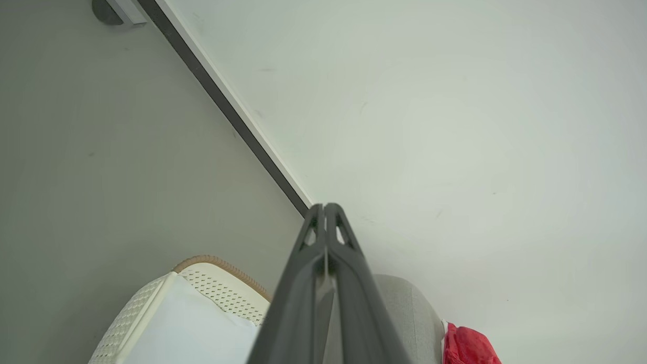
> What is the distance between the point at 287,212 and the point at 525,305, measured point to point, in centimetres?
103.0 cm
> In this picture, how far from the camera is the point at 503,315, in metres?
1.050 m
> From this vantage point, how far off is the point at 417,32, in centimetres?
57.1 cm
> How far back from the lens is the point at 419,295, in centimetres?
68.4 cm
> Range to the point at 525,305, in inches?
39.1 in
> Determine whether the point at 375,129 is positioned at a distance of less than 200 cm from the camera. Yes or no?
yes
